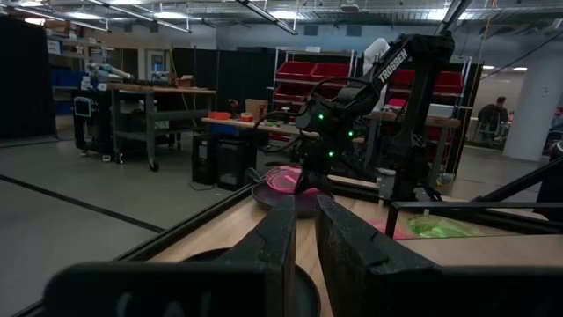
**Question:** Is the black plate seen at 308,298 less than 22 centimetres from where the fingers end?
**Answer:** No.

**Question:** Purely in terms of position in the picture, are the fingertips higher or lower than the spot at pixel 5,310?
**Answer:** Higher.

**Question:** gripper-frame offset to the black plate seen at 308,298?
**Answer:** Right 2.1 centimetres, down 22.6 centimetres and forward 17.7 centimetres.

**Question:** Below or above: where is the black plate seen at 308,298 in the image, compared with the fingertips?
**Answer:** Below.

